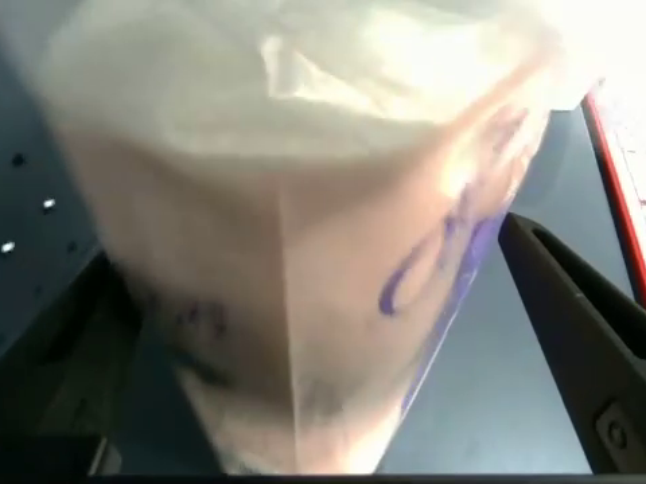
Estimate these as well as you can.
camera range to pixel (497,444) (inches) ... 8
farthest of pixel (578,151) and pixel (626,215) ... pixel (578,151)
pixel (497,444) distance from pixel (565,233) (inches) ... 6
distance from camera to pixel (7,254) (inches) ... 7
